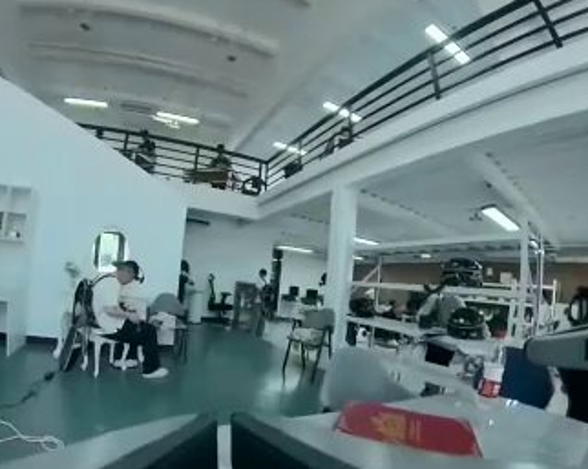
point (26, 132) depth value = 7.5 feet
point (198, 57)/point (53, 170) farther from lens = point (198, 57)
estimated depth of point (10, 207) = 6.9 feet
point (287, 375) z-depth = 10.0 feet
